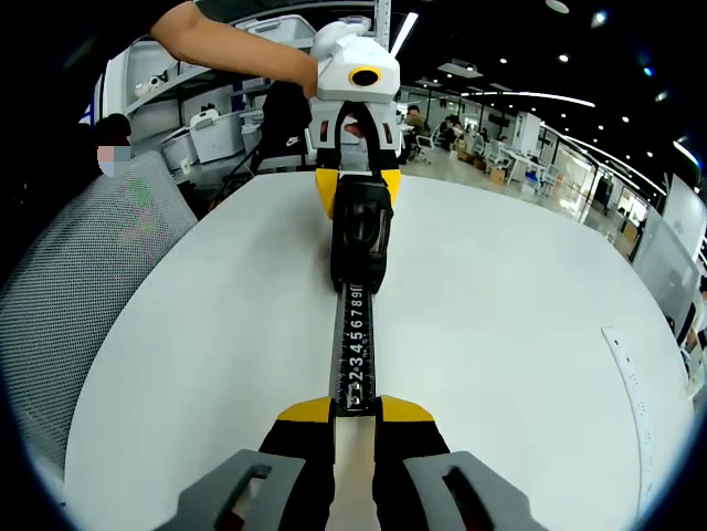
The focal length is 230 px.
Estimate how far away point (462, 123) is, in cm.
425.6
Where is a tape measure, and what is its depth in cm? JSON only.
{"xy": [355, 392], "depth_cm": 11.9}
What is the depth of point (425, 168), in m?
3.357
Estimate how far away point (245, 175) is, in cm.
90.2
